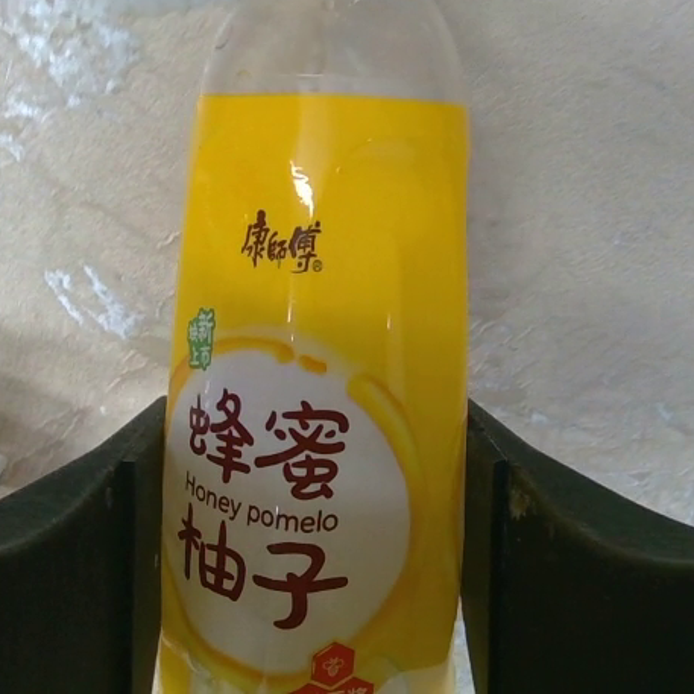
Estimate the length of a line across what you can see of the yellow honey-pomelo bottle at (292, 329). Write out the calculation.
Real size ~ 4.9 cm
Opposite edges: (175, 326), (465, 334)
Apparent size = sqrt((465 - 175)**2 + (334 - 326)**2) = 290 px
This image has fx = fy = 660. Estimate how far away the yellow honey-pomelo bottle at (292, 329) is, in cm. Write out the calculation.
Depth = focal length * real size / apparent size = 660 * 4.9 / 290 = 11.2 cm
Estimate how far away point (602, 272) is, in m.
0.171
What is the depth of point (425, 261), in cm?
10.6
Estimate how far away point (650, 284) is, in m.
0.174
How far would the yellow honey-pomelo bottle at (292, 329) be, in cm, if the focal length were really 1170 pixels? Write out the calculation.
Depth = focal length * real size / apparent size = 1170 * 4.9 / 290 = 19.8 cm
